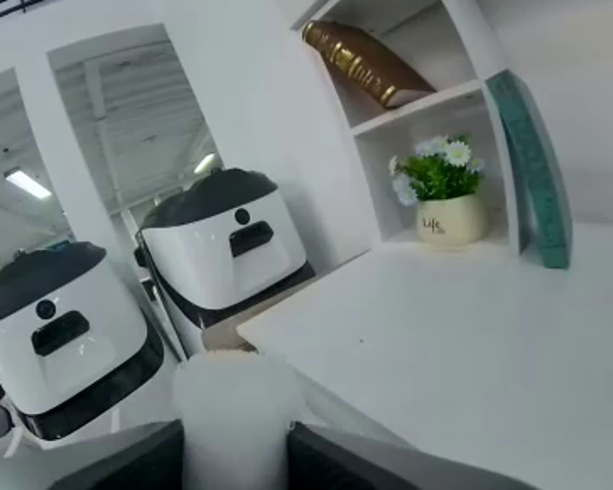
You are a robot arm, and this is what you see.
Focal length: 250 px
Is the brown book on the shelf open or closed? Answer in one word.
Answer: Closed
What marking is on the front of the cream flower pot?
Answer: The pot has the word "Life" printed on it in dark lettering.
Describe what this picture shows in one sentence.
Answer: A tilted view shows a white surface with a shelf unit holding a brown book and a pot of white and pale blue flowers, a teal book leaning beside it, and a white appliance with a dark lid standing in front of a mirror that reflects it.
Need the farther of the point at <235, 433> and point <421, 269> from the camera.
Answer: point <421, 269>
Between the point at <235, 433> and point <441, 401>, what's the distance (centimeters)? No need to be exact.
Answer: 19 centimeters
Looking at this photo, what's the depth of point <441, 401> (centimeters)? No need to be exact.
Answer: 18 centimeters
